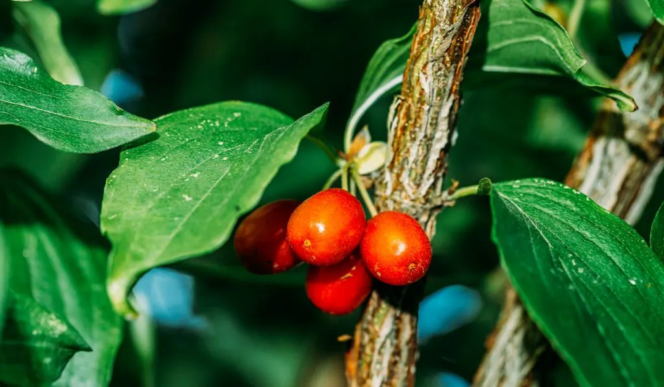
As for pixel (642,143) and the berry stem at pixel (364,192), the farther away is pixel (642,143).
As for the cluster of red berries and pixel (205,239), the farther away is the cluster of red berries.
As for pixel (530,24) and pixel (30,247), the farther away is pixel (30,247).
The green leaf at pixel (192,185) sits 16.0 cm from the camera.
